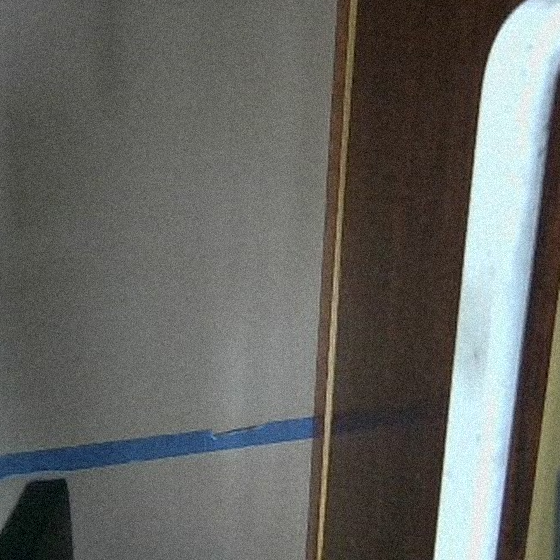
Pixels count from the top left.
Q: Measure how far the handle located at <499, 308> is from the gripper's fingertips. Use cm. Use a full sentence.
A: The gap between the jaw tips and the handle located at <499, 308> is about 5.3 centimeters.
